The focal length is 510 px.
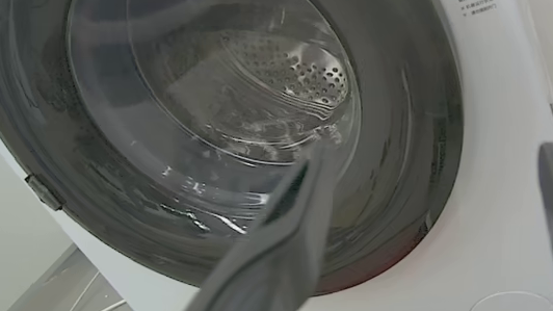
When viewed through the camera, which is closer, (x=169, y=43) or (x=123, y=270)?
(x=169, y=43)

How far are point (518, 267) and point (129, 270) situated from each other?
0.487 meters

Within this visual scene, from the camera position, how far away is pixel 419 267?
22.75 inches

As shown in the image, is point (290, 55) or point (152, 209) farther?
point (152, 209)

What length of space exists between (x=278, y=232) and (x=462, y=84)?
15.28 inches

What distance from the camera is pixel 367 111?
465 mm

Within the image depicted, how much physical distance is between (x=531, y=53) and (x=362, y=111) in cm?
16.1

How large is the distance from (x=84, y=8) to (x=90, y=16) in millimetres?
11

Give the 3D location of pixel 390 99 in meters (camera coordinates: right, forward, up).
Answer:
(0.095, 0.439, 0.048)

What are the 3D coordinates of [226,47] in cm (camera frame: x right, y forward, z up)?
(-5.0, 55.8, 11.1)

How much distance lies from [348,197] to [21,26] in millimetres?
341

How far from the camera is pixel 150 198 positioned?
636mm

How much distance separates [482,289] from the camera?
1.860 ft

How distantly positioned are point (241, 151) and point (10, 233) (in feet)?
3.342

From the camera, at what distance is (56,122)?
1.992 ft

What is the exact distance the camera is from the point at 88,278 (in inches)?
60.35

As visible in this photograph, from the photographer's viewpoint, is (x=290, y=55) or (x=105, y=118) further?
(x=105, y=118)

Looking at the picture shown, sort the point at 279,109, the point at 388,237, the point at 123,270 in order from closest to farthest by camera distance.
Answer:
the point at 388,237
the point at 279,109
the point at 123,270

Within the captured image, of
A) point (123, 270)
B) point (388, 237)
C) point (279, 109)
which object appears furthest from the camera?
point (123, 270)

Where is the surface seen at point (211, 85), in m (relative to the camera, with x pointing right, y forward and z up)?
(-0.067, 0.595, 0.076)

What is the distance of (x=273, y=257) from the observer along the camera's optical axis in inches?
3.41

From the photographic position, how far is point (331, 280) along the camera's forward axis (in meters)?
0.566

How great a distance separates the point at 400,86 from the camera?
1.391ft
